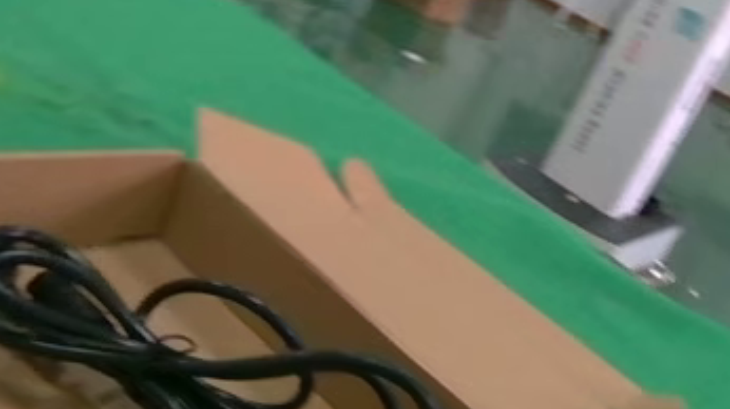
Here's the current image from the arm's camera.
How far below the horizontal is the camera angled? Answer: approx. 23°
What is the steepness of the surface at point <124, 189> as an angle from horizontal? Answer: approx. 84°
